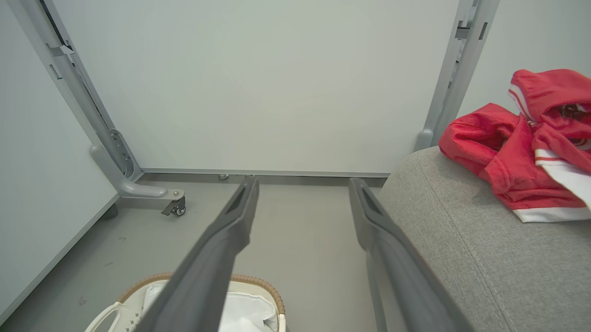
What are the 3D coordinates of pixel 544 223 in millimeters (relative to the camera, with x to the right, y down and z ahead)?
(259, 59, 222)

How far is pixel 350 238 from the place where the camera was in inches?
24.95

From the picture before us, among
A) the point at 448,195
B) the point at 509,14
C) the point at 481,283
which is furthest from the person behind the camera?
the point at 509,14

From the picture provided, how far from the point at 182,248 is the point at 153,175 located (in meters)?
0.437

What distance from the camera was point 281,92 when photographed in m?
0.612

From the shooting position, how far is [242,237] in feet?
0.290

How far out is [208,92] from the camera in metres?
0.630

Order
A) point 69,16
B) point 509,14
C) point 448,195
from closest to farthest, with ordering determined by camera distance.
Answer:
point 448,195 → point 509,14 → point 69,16

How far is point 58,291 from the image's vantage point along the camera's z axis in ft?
1.797

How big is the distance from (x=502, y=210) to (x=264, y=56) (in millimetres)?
548

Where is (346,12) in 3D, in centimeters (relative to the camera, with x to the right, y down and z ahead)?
(11.3, -34.1, 49.1)

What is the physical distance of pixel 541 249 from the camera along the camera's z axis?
204 mm

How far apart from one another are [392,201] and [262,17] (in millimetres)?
485

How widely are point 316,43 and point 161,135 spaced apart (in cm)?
56.1

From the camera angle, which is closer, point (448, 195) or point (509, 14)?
point (448, 195)

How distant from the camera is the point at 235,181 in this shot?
2.837 feet

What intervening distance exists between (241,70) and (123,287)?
2.060 ft

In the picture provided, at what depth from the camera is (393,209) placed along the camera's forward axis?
371 millimetres

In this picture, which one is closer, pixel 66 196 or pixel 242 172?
pixel 66 196

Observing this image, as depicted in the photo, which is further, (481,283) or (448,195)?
(448,195)

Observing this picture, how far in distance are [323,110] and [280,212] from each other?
34.3 cm

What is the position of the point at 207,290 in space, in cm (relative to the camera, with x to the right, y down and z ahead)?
(-2.5, 3.5, 6.2)

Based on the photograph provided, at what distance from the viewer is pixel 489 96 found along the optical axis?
55.9 centimetres
